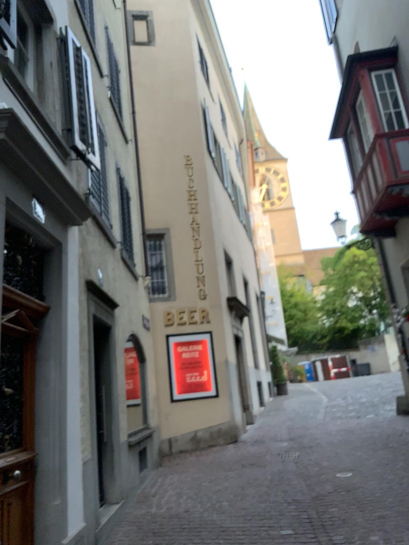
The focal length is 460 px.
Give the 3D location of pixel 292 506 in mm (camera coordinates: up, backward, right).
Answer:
(-2433, -4730, 892)

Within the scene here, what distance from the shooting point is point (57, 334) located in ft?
11.7

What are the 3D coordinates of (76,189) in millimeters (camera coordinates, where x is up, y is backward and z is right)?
(720, -4047, -1135)

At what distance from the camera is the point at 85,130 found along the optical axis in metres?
4.43

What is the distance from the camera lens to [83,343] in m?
4.08

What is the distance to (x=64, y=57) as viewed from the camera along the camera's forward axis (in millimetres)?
4406

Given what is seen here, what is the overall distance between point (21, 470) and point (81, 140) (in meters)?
2.87

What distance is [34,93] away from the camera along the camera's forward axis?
403 cm

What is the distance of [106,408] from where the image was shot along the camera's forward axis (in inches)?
190

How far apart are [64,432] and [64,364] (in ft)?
1.66

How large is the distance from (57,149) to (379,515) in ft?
14.4

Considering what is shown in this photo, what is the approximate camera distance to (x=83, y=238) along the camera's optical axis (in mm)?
4383

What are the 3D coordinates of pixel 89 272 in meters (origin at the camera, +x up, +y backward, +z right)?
(-0.02, -4.61, -1.17)

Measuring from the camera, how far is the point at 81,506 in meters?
3.67

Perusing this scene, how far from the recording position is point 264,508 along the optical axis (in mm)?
4750
